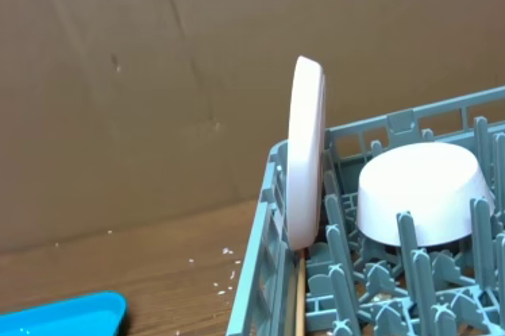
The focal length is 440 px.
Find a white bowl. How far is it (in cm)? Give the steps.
Location: (423, 180)
Opposite edges: (358, 193), (490, 193)
Apparent size = 490 - 358 = 132 px
Physical size ~ 10.4 cm
Distance = focal length * physical size / apparent size = 440 * 10.4 / 132 = 34.7 cm
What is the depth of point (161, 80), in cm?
57.5
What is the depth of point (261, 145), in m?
0.607
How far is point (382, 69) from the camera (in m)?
0.546
